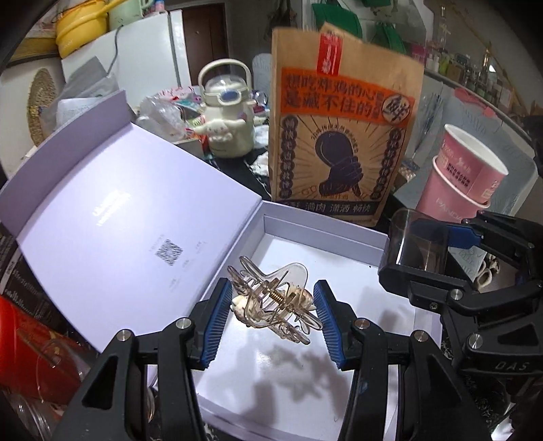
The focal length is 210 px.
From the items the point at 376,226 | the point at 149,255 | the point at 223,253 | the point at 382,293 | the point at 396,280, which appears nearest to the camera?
the point at 396,280

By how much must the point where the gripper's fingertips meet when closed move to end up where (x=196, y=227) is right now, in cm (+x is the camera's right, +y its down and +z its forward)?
(-7.0, -3.7, 6.0)

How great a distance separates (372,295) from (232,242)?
17.0cm

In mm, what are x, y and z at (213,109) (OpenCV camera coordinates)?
(-101, -212, 314)

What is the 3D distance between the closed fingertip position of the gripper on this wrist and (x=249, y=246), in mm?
108

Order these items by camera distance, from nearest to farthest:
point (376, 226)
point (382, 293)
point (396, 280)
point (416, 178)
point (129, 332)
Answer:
point (129, 332) → point (396, 280) → point (382, 293) → point (376, 226) → point (416, 178)

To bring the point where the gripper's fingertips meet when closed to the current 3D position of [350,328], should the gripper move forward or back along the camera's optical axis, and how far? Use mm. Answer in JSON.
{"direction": "back", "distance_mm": 55}

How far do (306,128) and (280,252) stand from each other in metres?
0.148

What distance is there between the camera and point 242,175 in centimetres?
36.8

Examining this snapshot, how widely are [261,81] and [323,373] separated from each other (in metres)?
0.828

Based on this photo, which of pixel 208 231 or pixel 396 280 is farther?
pixel 208 231

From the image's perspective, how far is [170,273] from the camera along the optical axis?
16.1cm

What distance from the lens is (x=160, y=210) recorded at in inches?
7.18

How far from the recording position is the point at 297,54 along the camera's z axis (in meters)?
0.123

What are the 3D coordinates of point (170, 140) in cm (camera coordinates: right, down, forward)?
(-16.7, -15.0, 29.7)

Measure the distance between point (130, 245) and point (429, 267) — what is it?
232mm

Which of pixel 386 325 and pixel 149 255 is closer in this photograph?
pixel 149 255

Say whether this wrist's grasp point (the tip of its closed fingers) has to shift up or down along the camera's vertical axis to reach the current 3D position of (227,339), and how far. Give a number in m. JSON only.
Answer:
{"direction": "down", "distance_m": 0.079}

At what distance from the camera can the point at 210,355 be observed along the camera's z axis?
2.76 inches

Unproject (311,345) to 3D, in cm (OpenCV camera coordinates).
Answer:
(4.1, 11.7, 18.5)

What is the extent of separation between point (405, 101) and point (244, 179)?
11.16 inches

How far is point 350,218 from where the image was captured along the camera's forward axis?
0.268 metres

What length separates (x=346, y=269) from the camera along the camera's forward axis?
238 millimetres

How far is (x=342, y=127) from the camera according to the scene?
0.178 m

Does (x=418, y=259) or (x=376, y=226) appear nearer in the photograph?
(x=418, y=259)

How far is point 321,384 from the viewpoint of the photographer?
0.158 m

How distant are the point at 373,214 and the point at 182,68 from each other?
2.836ft
